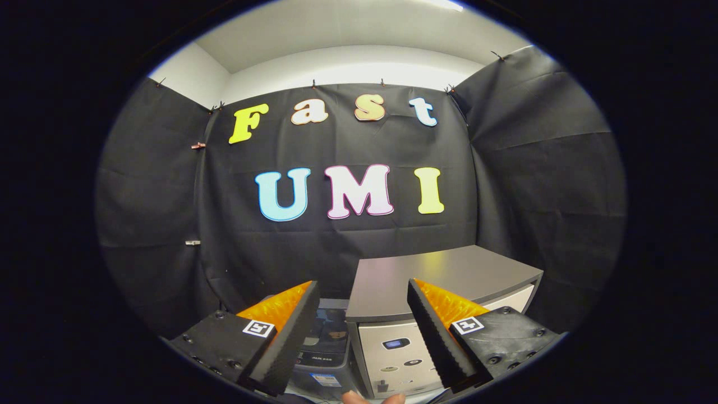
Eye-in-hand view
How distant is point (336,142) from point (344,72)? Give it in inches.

29.6 inches.

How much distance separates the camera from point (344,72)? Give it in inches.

37.4 inches.

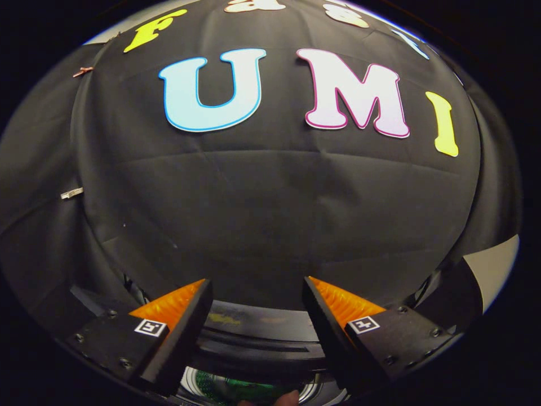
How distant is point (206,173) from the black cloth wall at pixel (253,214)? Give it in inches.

6.3 inches.

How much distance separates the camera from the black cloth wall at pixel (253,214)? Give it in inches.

17.5 inches.

